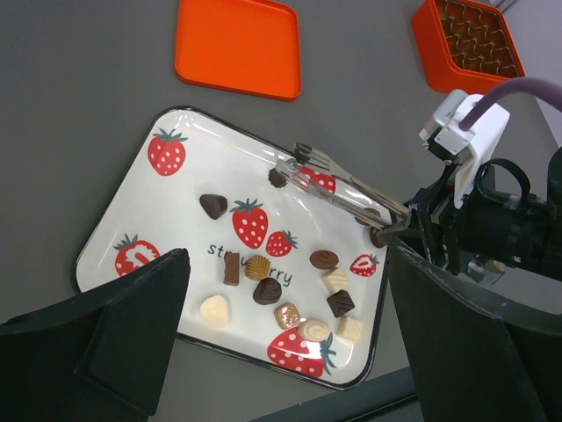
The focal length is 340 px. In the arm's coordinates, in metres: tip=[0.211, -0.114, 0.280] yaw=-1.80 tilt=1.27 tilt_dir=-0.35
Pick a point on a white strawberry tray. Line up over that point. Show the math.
White strawberry tray: pixel (154, 215)
Where the gripper would land: (213, 310)
Error right in the picture ≈ -0.074 m
Error up in the picture ≈ 0.104 m
Picture right, in the arm's axes = (cos(yaw), sin(yaw)) = (cos(-1.80), sin(-1.80)) = (-0.227, -0.974)
Picture up, in the arm's axes = (-sin(yaw), cos(yaw)) = (0.974, -0.227)
Move = error right × picture right + error up × picture up = -0.074 × (-0.227, -0.974) + 0.104 × (0.974, -0.227) = (0.118, 0.048) m
Goal = tip + move = (0.211, -0.114) + (0.118, 0.048) = (0.329, -0.066) m
Length of the move = √(0.118² + 0.048²) = 0.127 m
Lined up already (within 0.02 m)? 0.127 ≥ 0.02, so no
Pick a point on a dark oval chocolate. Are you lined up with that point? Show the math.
Dark oval chocolate: pixel (325, 259)
Where the gripper would land: (213, 310)
Error right in the picture ≈ 0.136 m
Error up in the picture ≈ 0.067 m
Picture right, in the arm's axes = (cos(yaw), sin(yaw)) = (cos(-1.80), sin(-1.80)) = (-0.227, -0.974)
Picture up, in the arm's axes = (-sin(yaw), cos(yaw)) = (0.974, -0.227)
Move = error right × picture right + error up × picture up = 0.136 × (-0.227, -0.974) + 0.067 × (0.974, -0.227) = (0.034, -0.148) m
Goal = tip + move = (0.211, -0.114) + (0.034, -0.148) = (0.245, -0.262) m
Length of the move = √(0.034² + (-0.148)²) = 0.152 m
Lined up (within 0.02 m)? 0.152 ≥ 0.02, so no
